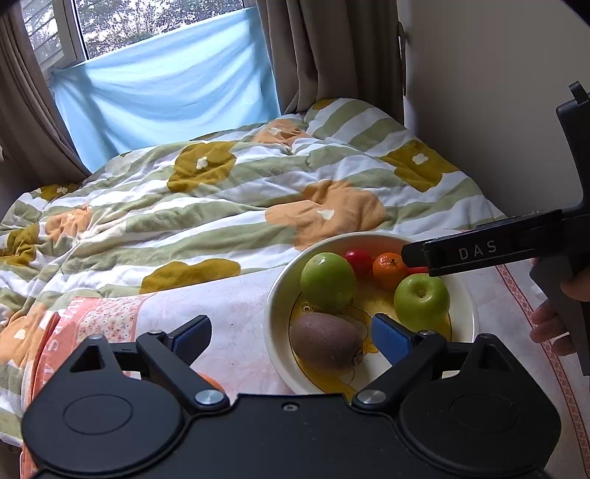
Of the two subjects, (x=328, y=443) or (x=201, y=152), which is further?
(x=201, y=152)

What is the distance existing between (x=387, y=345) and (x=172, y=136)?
148.2 centimetres

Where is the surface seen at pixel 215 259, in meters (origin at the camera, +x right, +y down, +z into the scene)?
(-0.167, 0.008, 0.599)

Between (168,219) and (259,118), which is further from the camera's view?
(259,118)

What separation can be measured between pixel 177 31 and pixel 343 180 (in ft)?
3.67

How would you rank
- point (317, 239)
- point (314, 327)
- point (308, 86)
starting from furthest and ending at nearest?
point (308, 86)
point (317, 239)
point (314, 327)

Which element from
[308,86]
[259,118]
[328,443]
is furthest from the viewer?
[259,118]

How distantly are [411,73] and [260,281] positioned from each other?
122.9cm

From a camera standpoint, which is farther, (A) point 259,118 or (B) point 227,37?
(A) point 259,118

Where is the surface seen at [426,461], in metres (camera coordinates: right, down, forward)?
(0.027, 0.041, 0.039)

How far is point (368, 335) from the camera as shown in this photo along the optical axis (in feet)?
0.81

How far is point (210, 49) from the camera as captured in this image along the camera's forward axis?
1.01m

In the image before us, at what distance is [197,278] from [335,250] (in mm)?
377

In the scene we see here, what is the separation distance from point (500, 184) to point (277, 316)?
0.92 m

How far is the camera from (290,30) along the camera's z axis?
0.81 metres

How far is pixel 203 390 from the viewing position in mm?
64

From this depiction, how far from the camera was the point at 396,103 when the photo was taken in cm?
112.4

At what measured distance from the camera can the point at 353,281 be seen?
0.26m

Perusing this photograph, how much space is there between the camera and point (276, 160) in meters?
0.76

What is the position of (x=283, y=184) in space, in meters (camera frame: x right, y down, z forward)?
(-0.021, -0.193, 0.730)

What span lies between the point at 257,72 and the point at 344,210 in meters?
1.00

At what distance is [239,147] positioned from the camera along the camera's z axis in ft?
2.70

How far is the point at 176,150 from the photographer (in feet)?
3.05
